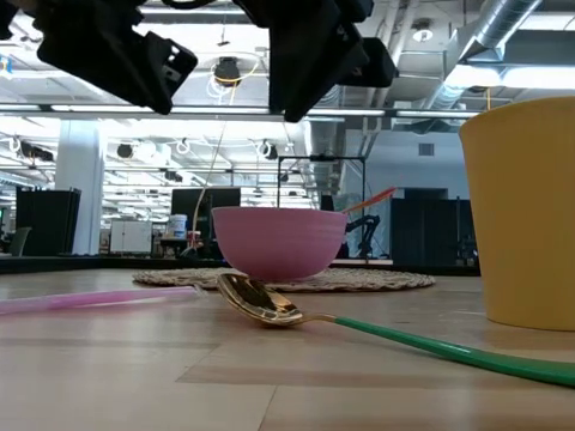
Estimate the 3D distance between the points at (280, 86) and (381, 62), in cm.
10.2
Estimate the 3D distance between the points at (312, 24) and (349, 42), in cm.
4.4
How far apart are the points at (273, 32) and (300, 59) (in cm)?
2.9
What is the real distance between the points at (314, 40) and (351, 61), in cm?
4.6
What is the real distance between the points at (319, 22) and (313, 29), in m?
0.006
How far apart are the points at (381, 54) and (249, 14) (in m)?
0.114
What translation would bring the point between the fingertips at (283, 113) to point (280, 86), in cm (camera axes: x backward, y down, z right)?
1.3, -1.4, 0.0
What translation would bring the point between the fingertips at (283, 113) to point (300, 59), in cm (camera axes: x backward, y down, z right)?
2.1, -2.9, 1.3
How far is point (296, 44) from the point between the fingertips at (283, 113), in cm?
4.5
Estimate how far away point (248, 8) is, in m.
0.319
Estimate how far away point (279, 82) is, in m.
0.261
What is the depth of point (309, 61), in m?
0.256
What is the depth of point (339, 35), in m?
0.291
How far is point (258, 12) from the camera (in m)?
0.322
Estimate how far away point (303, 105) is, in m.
0.276
